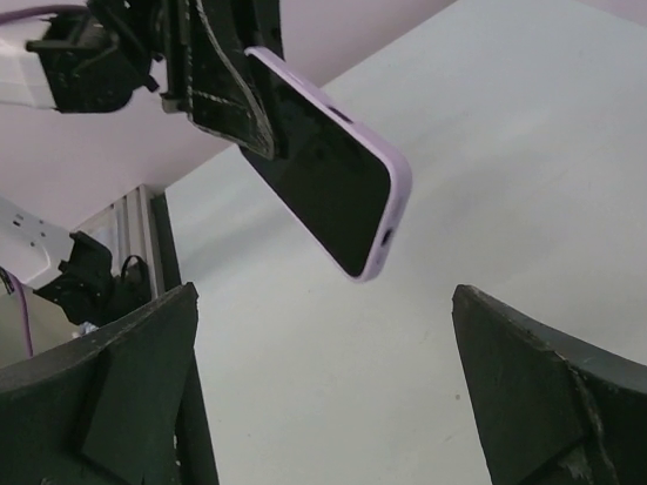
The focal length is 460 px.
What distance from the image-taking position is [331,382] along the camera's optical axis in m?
0.469

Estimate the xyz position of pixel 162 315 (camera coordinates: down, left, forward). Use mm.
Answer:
(18, 41, 117)

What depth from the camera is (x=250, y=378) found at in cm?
51.4

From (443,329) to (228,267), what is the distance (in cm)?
31.7

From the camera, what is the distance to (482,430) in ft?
0.399

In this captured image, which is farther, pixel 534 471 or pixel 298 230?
pixel 298 230

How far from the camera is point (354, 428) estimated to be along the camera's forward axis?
430 millimetres

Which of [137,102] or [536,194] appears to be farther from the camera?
[137,102]

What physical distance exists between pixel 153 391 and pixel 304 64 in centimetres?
79.0

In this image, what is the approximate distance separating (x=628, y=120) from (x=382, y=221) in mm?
443

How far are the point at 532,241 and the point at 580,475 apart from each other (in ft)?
1.401

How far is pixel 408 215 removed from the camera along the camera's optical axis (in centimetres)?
55.4

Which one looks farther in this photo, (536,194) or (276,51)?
(536,194)

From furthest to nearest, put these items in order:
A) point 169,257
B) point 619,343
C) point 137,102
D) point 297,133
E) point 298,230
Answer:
point 137,102, point 169,257, point 298,230, point 619,343, point 297,133

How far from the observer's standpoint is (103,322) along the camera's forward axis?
23.14 inches

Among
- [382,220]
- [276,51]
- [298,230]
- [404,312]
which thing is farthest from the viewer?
[298,230]

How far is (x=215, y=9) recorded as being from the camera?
27.0cm

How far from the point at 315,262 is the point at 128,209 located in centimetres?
43.8

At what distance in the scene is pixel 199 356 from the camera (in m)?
0.567

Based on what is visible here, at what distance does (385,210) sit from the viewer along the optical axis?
204mm

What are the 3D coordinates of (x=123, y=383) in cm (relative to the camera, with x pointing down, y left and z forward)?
(2.9, 4.1, 9.5)

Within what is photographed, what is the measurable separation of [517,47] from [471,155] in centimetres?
21.2

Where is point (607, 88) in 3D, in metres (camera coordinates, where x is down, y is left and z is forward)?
(-0.183, -0.338, 0.536)
